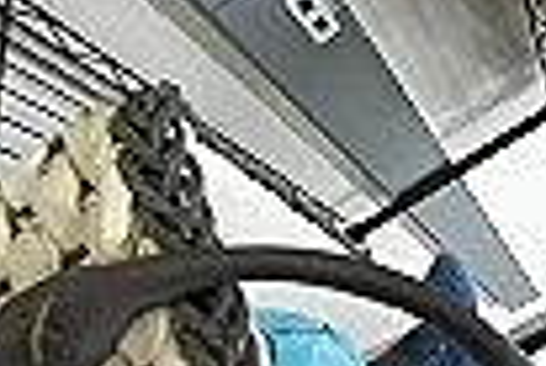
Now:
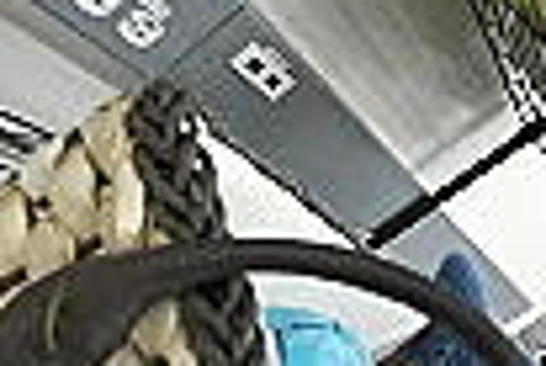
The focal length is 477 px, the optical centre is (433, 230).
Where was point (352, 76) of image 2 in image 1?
[392, 32]
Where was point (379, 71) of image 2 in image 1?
[418, 29]
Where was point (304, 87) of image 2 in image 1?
[347, 34]
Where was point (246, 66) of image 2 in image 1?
[298, 5]
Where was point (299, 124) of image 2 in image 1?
[339, 73]
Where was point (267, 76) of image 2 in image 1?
[315, 19]
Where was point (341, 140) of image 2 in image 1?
[377, 94]
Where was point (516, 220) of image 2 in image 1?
[533, 201]
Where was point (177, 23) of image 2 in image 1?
out of view
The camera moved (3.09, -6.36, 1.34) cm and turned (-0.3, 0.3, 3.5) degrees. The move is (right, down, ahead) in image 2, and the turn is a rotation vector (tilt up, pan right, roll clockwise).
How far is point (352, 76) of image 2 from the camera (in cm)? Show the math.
Match in image 1: (392, 32)
Lens distortion: small
Corrected for the turn = (392, 32) rotated by (0.3, -0.3, -3.5) degrees = (377, 32)
Disparity in y = 32 − 76 = -44 px
Pixels from centre = 32 − 230 = -198 px
Depth = (focal length × move down − pixels from centre × move ahead) / disparity = (477 × (-6.36) − (-198) × 1.34) / (-44) = (-3033.72 − (-265.32)) / (-44) = -2768.4 / (-44) = 62.9 cm
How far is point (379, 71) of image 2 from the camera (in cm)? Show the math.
Match in image 1: (418, 29)
Lens distortion: small
Corrected for the turn = (418, 29) rotated by (0.3, -0.3, -3.5) degrees = (403, 27)
Disparity in y = 27 − 71 = -44 px
Pixels from centre = 27 − 230 = -203 px
Depth = (focal length × move down − pixels from centre × move ahead) / disparity = (477 × (-6.36) − (-203) × 1.34) / (-44) = (-3033.72 − (-272.02)) / (-44) = -2761.7 / (-44) = 62.8 cm
